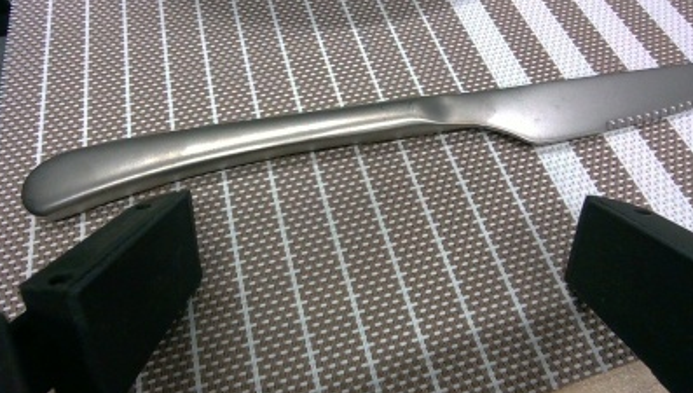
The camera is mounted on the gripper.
The real-world distance between the knife at <327, 135> and the spot at <528, 159> is approximately 0.059 metres.
Looking through the camera, the knife at <327, 135> is about 0.107 metres away.
The direct distance between the spot at <557, 299> and the spot at <356, 51> works out to 0.095 metres.
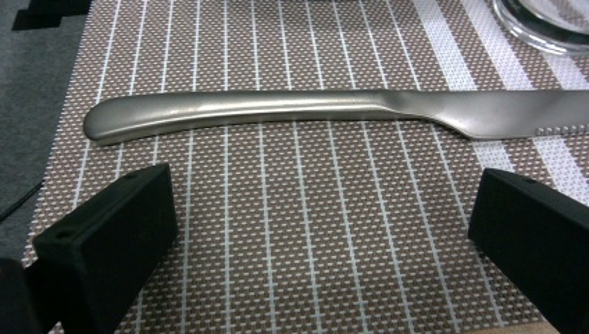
The real-world distance between the knife at <334, 110> and the striped placemat at <278, 244> is approximately 0.051 metres.
Looking through the camera, the striped placemat at <278, 244> is about 0.095 metres away.
The direct distance between the spot at <461, 169> and the spot at <182, 198> works out to 0.097 metres.
